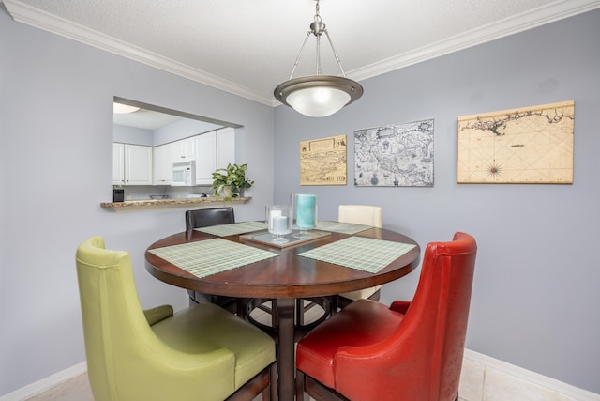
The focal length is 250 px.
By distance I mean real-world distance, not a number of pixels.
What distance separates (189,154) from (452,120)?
11.3ft

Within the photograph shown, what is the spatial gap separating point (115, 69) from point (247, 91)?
4.17ft

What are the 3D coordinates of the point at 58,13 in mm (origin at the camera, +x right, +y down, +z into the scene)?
(-1582, -1223, 1630)

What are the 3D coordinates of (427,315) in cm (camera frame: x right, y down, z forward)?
(37, 33, 72)

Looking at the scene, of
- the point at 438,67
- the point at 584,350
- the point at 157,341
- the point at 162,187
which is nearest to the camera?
the point at 157,341

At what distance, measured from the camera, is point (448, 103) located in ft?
6.47

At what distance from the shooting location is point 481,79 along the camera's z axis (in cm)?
183

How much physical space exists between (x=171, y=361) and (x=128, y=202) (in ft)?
5.52

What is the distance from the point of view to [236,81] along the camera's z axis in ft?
8.73

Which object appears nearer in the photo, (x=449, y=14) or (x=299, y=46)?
(x=449, y=14)

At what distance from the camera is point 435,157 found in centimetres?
204

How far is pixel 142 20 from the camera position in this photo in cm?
170

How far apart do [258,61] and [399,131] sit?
1.42 m

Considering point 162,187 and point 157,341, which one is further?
point 162,187

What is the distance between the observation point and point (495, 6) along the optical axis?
5.12 ft

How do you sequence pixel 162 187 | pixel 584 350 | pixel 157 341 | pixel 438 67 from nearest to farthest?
1. pixel 157 341
2. pixel 584 350
3. pixel 438 67
4. pixel 162 187

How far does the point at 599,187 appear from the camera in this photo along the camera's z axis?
4.82 ft

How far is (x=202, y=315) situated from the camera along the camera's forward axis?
1.20 metres

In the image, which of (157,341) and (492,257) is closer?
(157,341)

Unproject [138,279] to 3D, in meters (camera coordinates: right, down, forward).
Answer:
(-1.38, 0.67, 2.12)

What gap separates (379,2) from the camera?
1538 millimetres

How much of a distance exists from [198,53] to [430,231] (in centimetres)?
249

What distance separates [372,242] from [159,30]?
6.89 feet
